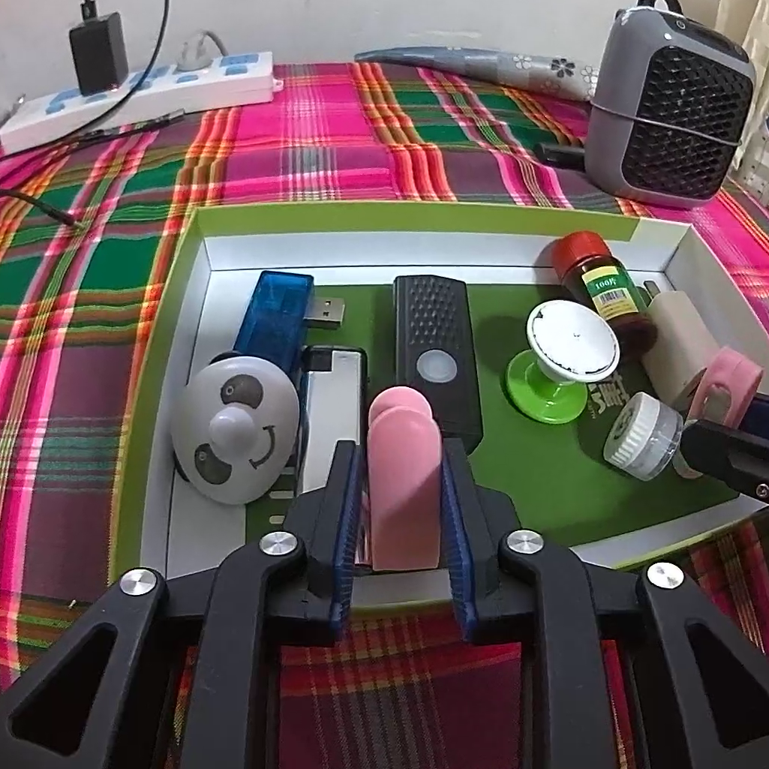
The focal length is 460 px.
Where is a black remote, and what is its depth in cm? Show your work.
Position in the image: (437, 349)
Opposite edges: (395, 369), (475, 360)
Span in pixels = √((475 − 395)² + (369 − 360)²) = 81 px
Physical span ≈ 2.6 cm
Depth = focal length × physical span / span in pixels = 460 × 2.6 / 81 = 14.8 cm
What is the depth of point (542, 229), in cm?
19.8
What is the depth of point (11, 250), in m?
0.198
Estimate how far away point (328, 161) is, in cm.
25.6
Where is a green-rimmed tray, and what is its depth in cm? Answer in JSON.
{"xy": [186, 304], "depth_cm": 16.0}
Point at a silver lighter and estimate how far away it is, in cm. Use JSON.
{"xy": [332, 416], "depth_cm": 14.4}
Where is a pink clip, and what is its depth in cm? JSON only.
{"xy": [730, 379], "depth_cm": 12.8}
